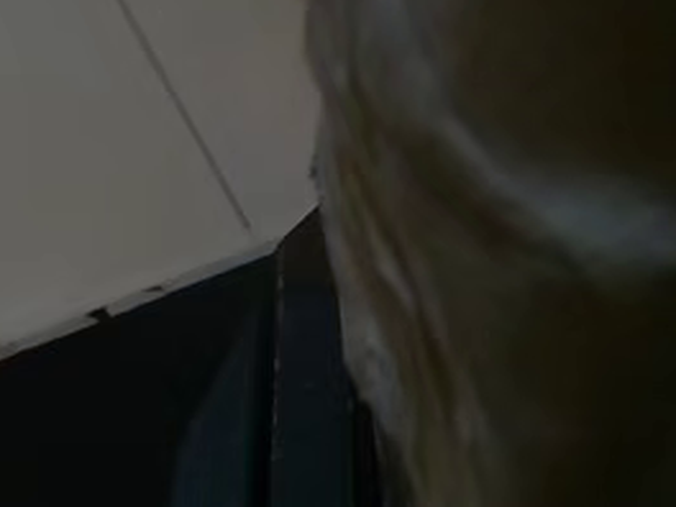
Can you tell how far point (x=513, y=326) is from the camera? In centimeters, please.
~5.9 centimeters.

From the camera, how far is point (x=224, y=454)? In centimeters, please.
~7.3 centimeters.

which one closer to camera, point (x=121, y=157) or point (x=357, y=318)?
Point (x=357, y=318).

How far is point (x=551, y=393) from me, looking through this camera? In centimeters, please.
~5.8 centimeters.

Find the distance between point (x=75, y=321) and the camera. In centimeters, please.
~80.3 centimeters.

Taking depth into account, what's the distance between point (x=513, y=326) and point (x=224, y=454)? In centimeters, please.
~2.4 centimeters.

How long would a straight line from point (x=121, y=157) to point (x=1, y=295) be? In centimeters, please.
~15.4 centimeters.

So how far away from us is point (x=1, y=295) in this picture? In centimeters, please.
~81.0 centimeters.

